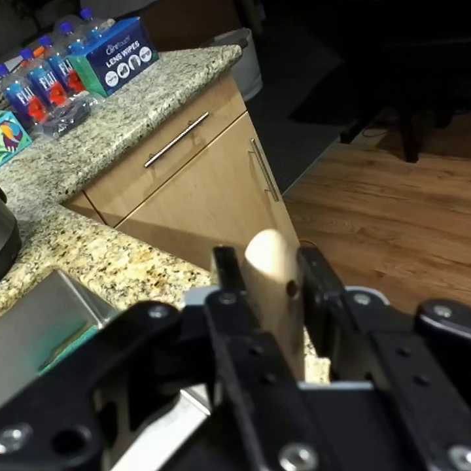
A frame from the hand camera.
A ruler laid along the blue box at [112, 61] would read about 19.9 centimeters.
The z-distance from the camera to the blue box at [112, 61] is 117.6 centimeters.
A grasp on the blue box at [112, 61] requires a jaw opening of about 11.6 centimeters.
